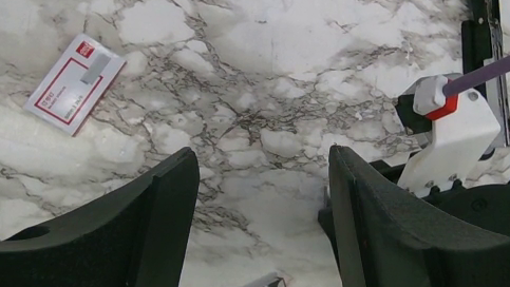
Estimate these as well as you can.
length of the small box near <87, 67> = 6.6 centimetres
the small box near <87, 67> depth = 30.5 centimetres
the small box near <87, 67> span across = 3.9 centimetres
